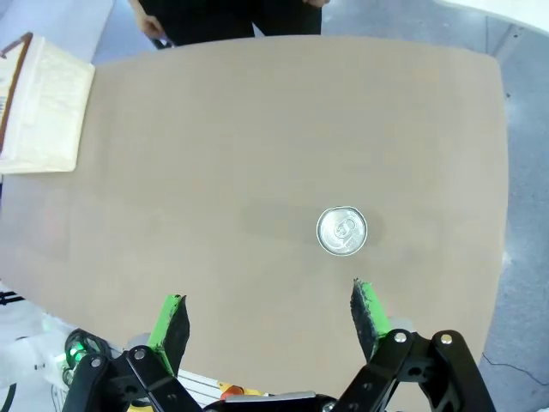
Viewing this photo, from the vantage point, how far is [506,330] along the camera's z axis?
112.0 cm

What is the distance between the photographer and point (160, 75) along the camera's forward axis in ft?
1.801

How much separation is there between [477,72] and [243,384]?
66.7cm

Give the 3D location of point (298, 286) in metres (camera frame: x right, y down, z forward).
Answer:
(0.036, 0.113, 0.455)

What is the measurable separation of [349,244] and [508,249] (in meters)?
1.348

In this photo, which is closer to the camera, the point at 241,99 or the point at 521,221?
the point at 241,99

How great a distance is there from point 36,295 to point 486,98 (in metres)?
1.071

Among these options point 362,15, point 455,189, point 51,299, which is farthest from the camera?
point 362,15

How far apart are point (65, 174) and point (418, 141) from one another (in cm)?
72.4

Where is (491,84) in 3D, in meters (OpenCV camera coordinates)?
(0.371, -0.217, 0.399)

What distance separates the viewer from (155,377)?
0.266 ft

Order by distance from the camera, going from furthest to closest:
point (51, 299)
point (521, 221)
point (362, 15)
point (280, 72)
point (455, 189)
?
point (362, 15) > point (521, 221) > point (51, 299) > point (280, 72) > point (455, 189)

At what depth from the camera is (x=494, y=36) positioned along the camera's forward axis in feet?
3.613

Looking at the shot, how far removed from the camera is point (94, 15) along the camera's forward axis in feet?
4.997

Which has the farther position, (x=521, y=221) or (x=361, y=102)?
(x=521, y=221)

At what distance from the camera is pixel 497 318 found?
3.747ft

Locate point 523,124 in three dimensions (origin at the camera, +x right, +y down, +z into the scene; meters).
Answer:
(1.284, -0.448, 1.153)

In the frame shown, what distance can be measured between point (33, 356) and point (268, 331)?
680mm

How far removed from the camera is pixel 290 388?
1.451 feet

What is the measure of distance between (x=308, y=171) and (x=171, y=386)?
0.412 meters

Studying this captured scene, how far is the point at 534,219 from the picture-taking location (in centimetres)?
112.4

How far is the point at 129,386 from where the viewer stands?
0.282ft

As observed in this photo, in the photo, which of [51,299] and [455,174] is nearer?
[455,174]
